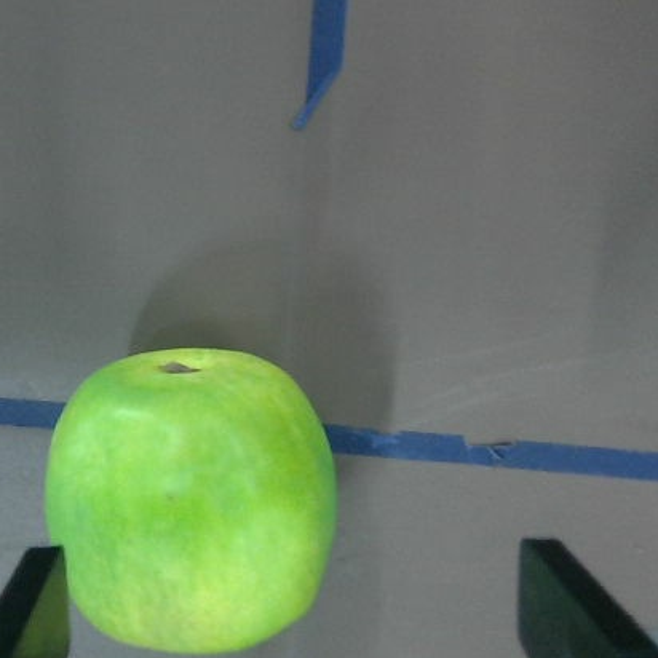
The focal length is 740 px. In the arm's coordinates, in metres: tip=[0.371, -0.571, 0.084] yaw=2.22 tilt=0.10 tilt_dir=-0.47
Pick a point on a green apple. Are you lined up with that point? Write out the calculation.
Green apple: pixel (192, 479)
Spot straight below the gripper: (289, 519)
Gap right in the image ≈ -0.023 m
Gap up in the image ≈ 0.011 m
Image right, in the arm's axes = (cos(yaw), sin(yaw)) = (cos(2.22), sin(2.22)) = (-0.605, 0.797)
Image up, in the arm's axes = (-sin(yaw), cos(yaw)) = (-0.797, -0.605)
Move = gap right · image right + gap up · image up = -0.023 · (-0.605, 0.797) + 0.011 · (-0.797, -0.605) = (0.005, -0.025) m
Target = tip + move = (0.371, -0.571) + (0.005, -0.025) = (0.376, -0.596) m
Distance to move = √(0.005² + (-0.025)²) = 0.025 m
Lined up (within 0.02 m)? 0.025 ≥ 0.02, so no
